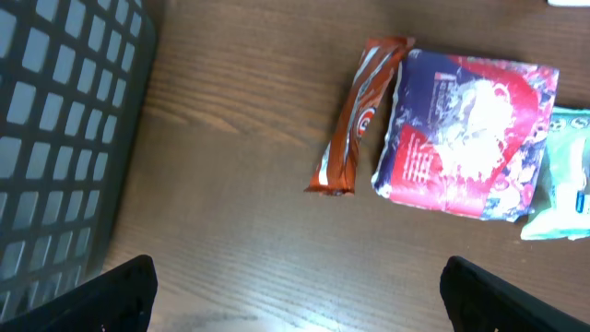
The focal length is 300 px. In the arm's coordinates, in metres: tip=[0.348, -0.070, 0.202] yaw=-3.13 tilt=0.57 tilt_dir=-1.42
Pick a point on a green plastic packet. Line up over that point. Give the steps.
Green plastic packet: pixel (560, 218)
Going straight down, the gripper lands at: (315, 222)
Offset right in the picture ~ 0.204 m
Offset up in the picture ~ 0.011 m
Picture right, in the arm's axes = (cos(yaw), sin(yaw)) = (cos(-3.13), sin(-3.13)) = (-1.000, -0.012)
Picture up, in the arm's axes = (-sin(yaw), cos(yaw)) = (0.012, -1.000)
Move = offset right * picture right + offset up * picture up = 0.204 * (-1.000, -0.012) + 0.011 * (0.012, -1.000) = (-0.204, -0.013) m
New position = tip + move = (0.348, -0.070) + (-0.204, -0.013) = (0.144, -0.083) m
Length of the move = sqrt((-0.204)**2 + (-0.013)**2) = 0.204 m
Lined up already (within 0.02 m)? 0.204 >= 0.02, so no
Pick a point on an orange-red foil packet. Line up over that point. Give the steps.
Orange-red foil packet: pixel (385, 51)
Going straight down, the gripper lands at: (315, 222)
Offset right in the picture ~ 0.067 m
Offset up in the picture ~ 0.164 m
Picture right, in the arm's axes = (cos(yaw), sin(yaw)) = (cos(-3.13), sin(-3.13)) = (-1.000, -0.012)
Picture up, in the arm's axes = (-sin(yaw), cos(yaw)) = (0.012, -1.000)
Move = offset right * picture right + offset up * picture up = 0.067 * (-1.000, -0.012) + 0.164 * (0.012, -1.000) = (-0.065, -0.165) m
New position = tip + move = (0.348, -0.070) + (-0.065, -0.165) = (0.283, -0.235) m
Length of the move = sqrt((-0.065)**2 + (-0.165)**2) = 0.177 m
Lined up already (within 0.02 m)? 0.177 >= 0.02, so no
